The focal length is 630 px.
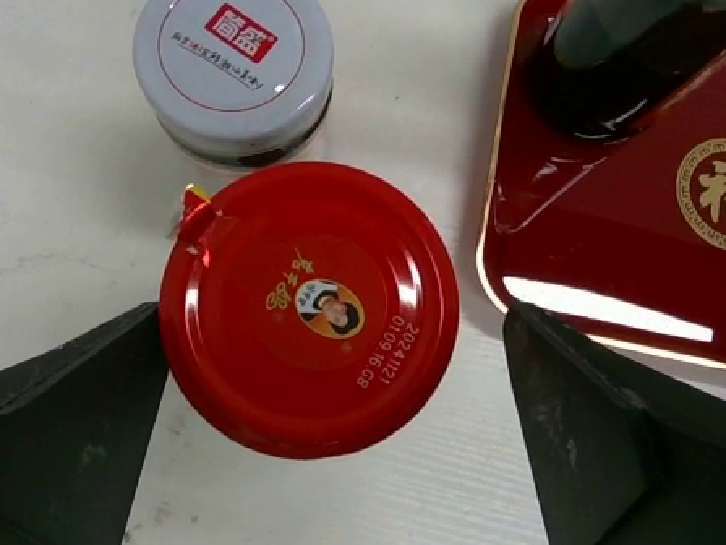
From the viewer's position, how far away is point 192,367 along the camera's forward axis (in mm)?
128

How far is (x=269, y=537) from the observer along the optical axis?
0.838ft

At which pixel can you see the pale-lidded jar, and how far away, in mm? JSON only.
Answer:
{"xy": [234, 59], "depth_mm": 185}

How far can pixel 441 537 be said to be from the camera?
0.856 ft

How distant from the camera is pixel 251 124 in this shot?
184mm

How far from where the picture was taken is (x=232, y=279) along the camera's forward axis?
133mm

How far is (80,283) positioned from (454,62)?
19.6 cm

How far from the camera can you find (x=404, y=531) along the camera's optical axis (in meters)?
0.260

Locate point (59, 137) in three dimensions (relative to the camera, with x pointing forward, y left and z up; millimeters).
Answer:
(275, 135, 60)

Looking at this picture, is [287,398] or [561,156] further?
[561,156]

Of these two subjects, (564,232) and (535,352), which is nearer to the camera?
(535,352)

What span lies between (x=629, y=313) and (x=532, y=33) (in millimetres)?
135

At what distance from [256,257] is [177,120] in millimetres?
70

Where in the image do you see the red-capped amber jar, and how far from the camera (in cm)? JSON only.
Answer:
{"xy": [307, 308], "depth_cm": 13.4}

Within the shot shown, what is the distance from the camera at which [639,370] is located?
0.101m

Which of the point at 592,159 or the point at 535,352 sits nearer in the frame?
the point at 535,352

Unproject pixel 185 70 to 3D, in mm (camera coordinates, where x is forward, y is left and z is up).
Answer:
(183, 52, 60)

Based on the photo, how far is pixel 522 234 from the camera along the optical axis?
281mm

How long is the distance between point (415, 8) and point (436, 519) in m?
0.231
